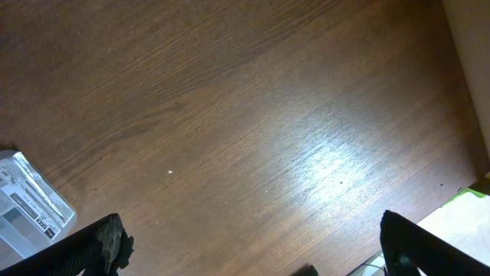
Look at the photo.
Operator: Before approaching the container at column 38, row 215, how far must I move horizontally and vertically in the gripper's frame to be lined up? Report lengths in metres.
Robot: Left by 0.202 metres; down by 0.099 metres
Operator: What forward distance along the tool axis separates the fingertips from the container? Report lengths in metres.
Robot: Around 0.115 metres
